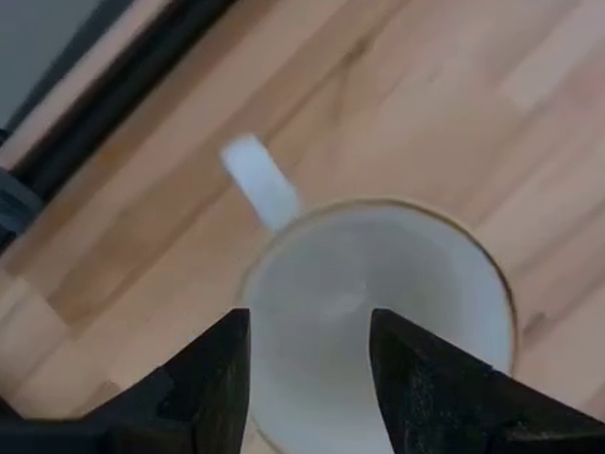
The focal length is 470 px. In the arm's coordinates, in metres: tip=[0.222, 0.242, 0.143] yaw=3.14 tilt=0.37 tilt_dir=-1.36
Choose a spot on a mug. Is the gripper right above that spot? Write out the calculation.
Mug: at (362, 254)
Going straight down, the gripper lands at: (318, 291)
Gap right in the picture: about 0.014 m
Gap up in the picture: about 0.019 m
Picture right, in the arm's axes = (cos(yaw), sin(yaw)) = (cos(3.14), sin(3.14)) = (-1.000, 0.002)
Picture up, in the arm's axes = (-sin(yaw), cos(yaw)) = (-0.002, -1.000)
Move = gap right * picture right + gap up * picture up = 0.014 * (-1.000, 0.002) + 0.019 * (-0.002, -1.000) = (-0.014, -0.019) m
Target = tip + move = (0.222, 0.242) + (-0.014, -0.019) = (0.208, 0.223) m
Length of the move = sqrt((-0.014)^2 + (-0.019)^2) = 0.024 m
Lined up (within 0.02 m)? 0.024 >= 0.02, so no
